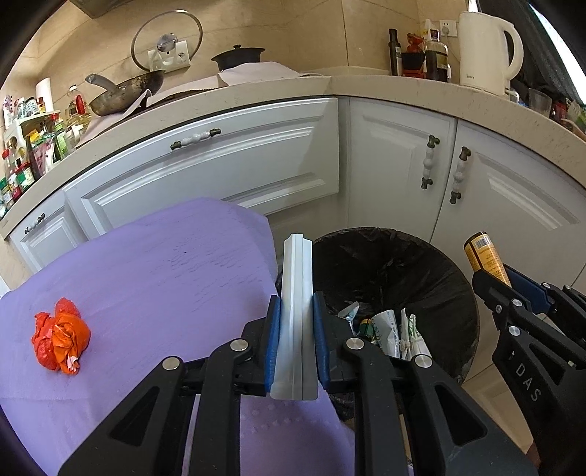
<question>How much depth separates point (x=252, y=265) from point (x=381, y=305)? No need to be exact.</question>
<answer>6 inches</answer>
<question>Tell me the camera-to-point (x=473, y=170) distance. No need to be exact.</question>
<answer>12 inches</answer>
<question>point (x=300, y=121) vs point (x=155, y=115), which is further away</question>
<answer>point (x=300, y=121)</answer>
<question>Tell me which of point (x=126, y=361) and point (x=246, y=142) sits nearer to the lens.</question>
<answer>point (x=126, y=361)</answer>
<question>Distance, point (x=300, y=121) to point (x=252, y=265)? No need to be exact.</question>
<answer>18 inches</answer>
